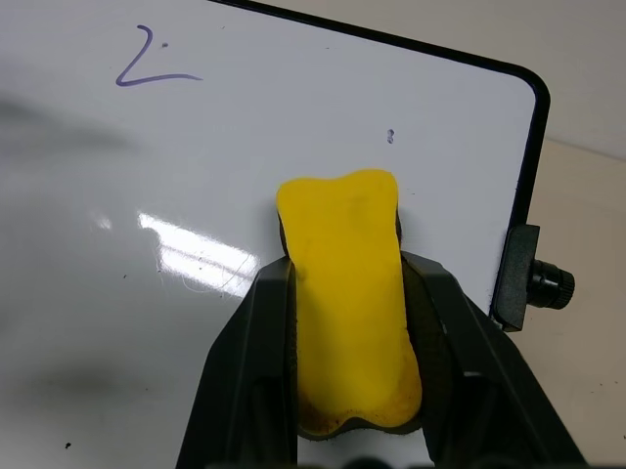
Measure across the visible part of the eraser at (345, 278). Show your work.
Actual size ~ 6.3 cm
Edge pixels: (333, 178), (362, 419)
Size in the image = sqrt((362 - 333)**2 + (419 - 178)**2) = 243 px
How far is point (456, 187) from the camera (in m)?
0.133
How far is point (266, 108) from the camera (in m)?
0.147
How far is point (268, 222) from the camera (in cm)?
13.2
